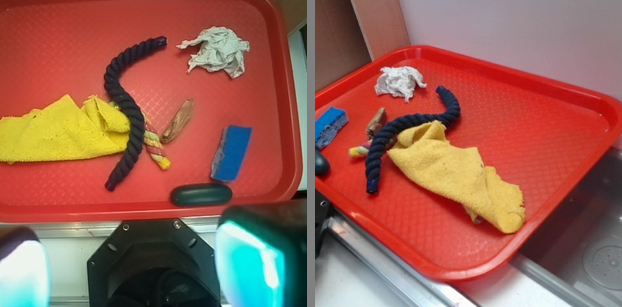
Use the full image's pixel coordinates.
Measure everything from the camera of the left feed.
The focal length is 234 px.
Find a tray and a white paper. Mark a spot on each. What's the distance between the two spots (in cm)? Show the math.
Tray: pixel (39, 49), depth ≈ 30.0 cm
White paper: pixel (217, 50), depth ≈ 28.0 cm
Difference in the image plane ≈ 22.7 cm
Depth difference = 30.0 - 28.0 = 2.0 cm
Straight-line distance = √(difference in the image plane² + depth difference²) = √(22.7² + 2.0²) = 22.8 cm
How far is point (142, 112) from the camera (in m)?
0.296
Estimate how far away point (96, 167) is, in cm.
29.0
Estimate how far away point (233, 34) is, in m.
0.283
